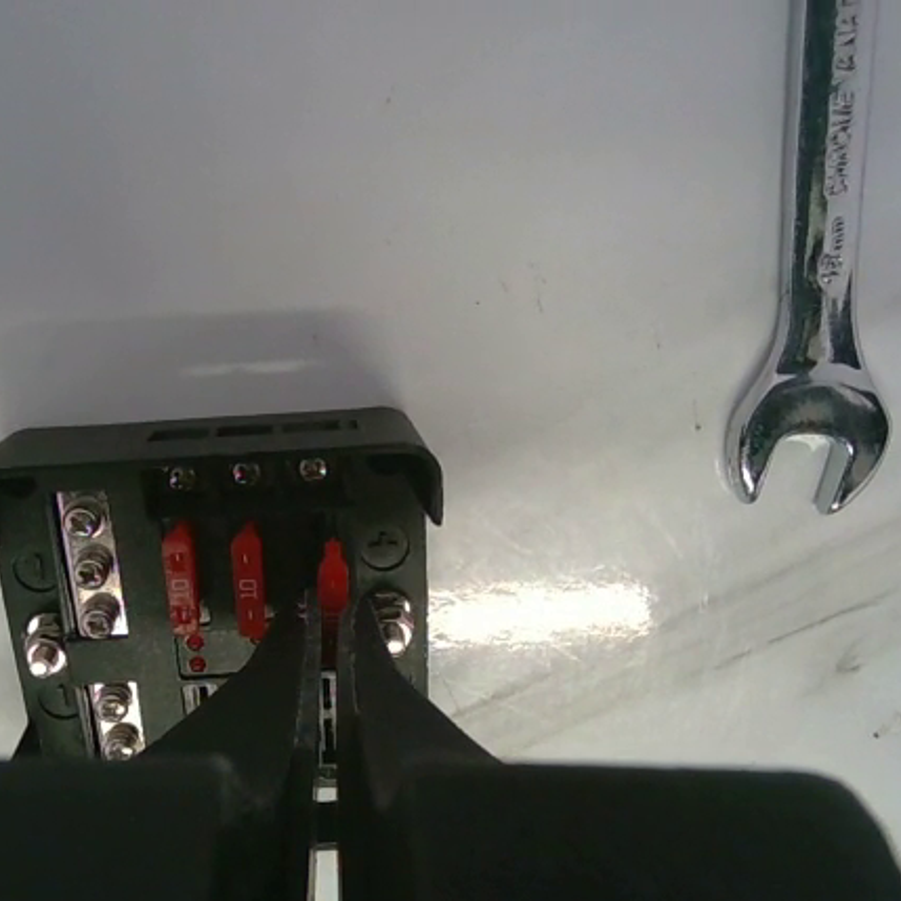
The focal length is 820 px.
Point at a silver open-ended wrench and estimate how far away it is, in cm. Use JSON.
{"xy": [813, 387], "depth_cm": 16.9}
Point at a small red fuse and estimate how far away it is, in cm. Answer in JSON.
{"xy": [177, 545], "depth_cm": 15.0}
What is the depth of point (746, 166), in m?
0.159
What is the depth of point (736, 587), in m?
0.189
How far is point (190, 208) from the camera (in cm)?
15.9
